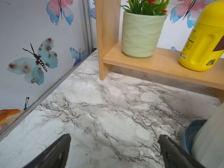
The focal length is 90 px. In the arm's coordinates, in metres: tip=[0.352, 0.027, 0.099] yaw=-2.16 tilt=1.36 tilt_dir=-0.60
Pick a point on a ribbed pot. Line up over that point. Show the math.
Ribbed pot: pixel (218, 130)
Going straight down, the gripper lands at: (111, 165)
Error right in the picture ~ 0.127 m
Error up in the picture ~ 0.014 m
Picture right, in the arm's axes = (cos(yaw), sin(yaw)) = (cos(-2.16), sin(-2.16)) = (-0.556, -0.831)
Picture up, in the arm's axes = (-sin(yaw), cos(yaw)) = (0.831, -0.556)
Move = error right * picture right + error up * picture up = 0.127 * (-0.556, -0.831) + 0.014 * (0.831, -0.556) = (-0.059, -0.113) m
Goal = tip + move = (0.352, 0.027) + (-0.059, -0.113) = (0.293, -0.086) m
Length of the move = sqrt((-0.059)**2 + (-0.113)**2) = 0.127 m
Lined up before moving (within 0.02 m)? 0.127 >= 0.02, so no
